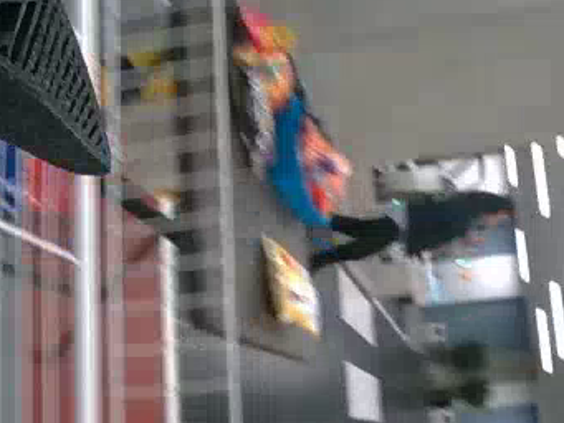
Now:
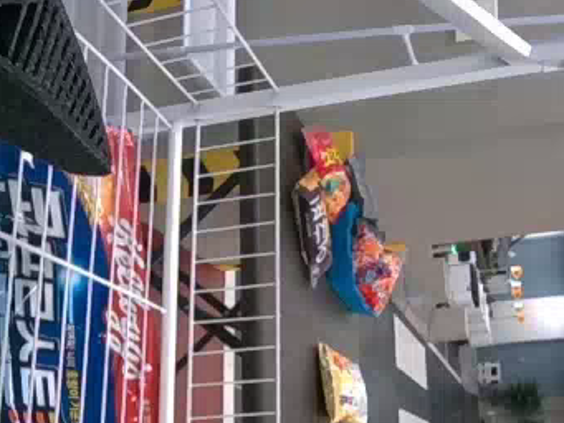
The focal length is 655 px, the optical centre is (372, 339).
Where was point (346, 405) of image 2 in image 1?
[295, 303]
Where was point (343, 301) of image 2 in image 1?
[288, 202]
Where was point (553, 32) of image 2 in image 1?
out of view
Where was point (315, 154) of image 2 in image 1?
[252, 29]
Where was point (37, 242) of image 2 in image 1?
out of view
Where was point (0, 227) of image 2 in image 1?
out of view
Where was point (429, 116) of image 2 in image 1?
[374, 7]
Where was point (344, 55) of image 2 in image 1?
out of view
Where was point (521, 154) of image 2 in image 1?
[471, 51]
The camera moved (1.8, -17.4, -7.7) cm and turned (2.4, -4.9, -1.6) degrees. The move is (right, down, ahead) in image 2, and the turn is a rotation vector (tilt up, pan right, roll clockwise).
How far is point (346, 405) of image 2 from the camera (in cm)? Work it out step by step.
Match in image 1: (295, 303)
Lens distortion: small
Corrected for the turn = (295, 303) rotated by (-2.4, 4.9, 1.6) degrees = (352, 329)
Parallax in y = 329 − 405 = -76 px
Pixels from centre = 329 − 339 = -10 px
Depth = (focal length × move down − pixels from centre × move ahead) ÷ parallax = (655 × (-17.4) − (-10) × (-7.7)) ÷ (-76) = (-11397 − 77) ÷ (-76) = -11474 ÷ (-76) = 151.0 cm
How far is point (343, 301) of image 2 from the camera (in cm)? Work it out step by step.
Match in image 1: (288, 202)
Lens distortion: small
Corrected for the turn = (288, 202) rotated by (-2.4, 4.9, 1.6) degrees = (348, 230)
Parallax in y = 230 − 301 = -71 px
Pixels from centre = 230 − 339 = -109 px
Depth = (focal length × move down − pixels from centre × move ahead) ÷ parallax = (655 × (-17.4) − (-109) × (-7.7)) ÷ (-71) = (-11397 − 839.3) ÷ (-71) = -12236.3 ÷ (-71) = 172.3 cm
